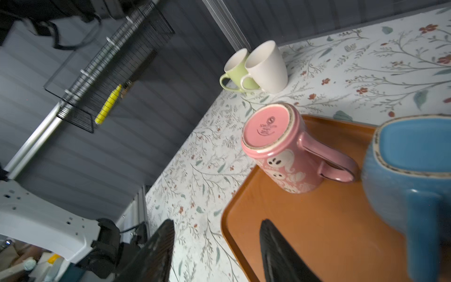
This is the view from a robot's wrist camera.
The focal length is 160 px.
To tow the tray at (350, 248) toward the nearer side edge of the picture, do you pull it left?
no
With the gripper at the image centre, which of its sides is more likely to bump the tray at (350, 248), left or right?
right
